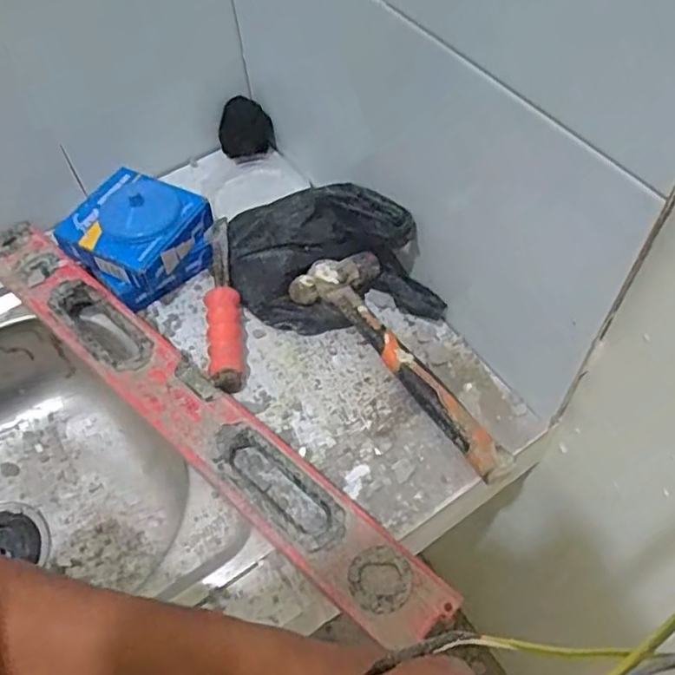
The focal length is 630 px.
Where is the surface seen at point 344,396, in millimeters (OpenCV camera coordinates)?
(7, 53, 572)

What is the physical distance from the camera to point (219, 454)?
0.523 metres

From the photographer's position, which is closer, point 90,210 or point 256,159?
point 90,210

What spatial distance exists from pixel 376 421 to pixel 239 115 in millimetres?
405

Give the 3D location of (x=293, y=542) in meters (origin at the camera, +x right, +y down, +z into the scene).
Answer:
(-0.033, 0.154, 0.473)

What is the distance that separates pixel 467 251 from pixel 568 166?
0.504ft

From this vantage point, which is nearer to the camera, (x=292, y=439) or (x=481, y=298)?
(x=292, y=439)

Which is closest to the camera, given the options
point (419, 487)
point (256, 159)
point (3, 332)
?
point (419, 487)

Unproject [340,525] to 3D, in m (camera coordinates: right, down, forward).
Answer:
(0.002, 0.144, 0.482)

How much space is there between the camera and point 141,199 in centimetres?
59.9

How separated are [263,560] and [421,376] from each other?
0.653 feet

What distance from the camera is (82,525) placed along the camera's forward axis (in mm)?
651

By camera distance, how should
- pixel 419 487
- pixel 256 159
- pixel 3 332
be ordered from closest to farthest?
pixel 419 487
pixel 3 332
pixel 256 159

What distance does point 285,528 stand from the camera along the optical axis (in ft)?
1.575

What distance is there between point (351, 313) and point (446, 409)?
12.7 centimetres

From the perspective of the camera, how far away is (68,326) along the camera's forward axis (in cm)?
59.9

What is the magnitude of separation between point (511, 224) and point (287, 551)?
496 millimetres

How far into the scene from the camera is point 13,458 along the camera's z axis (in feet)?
2.293

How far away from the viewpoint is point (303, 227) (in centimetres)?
60.8

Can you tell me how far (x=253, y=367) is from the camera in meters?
0.593

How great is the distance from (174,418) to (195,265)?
18.0cm

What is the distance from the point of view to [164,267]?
60.6 centimetres

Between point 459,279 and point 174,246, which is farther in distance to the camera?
point 459,279
